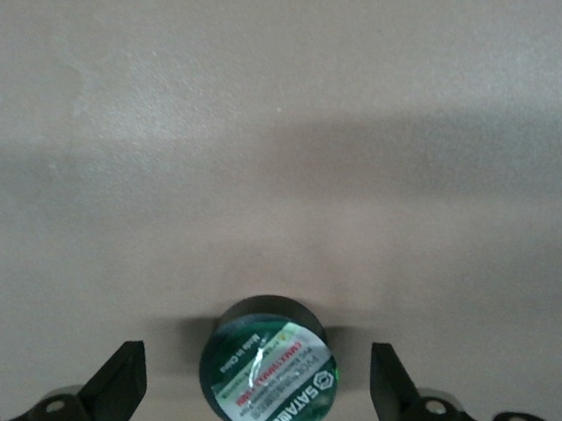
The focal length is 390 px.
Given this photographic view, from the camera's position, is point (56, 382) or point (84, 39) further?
point (56, 382)

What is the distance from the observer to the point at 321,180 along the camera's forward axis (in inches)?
5.76

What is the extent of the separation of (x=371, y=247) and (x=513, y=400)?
0.091m

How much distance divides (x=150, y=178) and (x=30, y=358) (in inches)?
4.07

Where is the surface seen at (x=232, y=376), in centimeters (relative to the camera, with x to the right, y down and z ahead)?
(-1.8, 6.4, 14.5)

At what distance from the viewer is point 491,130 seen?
0.453 ft

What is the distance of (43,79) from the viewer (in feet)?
0.481

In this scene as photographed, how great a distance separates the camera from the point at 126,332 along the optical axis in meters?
0.165

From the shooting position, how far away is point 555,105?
0.443 ft

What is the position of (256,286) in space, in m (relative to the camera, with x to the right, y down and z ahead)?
(-0.010, 0.031, 0.157)

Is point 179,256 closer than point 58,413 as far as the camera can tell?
No

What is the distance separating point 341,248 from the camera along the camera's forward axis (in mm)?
151

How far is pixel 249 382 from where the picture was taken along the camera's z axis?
144 millimetres

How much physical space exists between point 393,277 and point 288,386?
0.059 m

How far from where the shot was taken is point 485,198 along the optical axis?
0.143 m

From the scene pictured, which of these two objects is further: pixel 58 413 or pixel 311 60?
pixel 311 60

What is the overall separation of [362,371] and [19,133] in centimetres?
17.0

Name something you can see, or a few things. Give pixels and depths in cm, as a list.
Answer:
- green label (271, 379): 14.4 cm
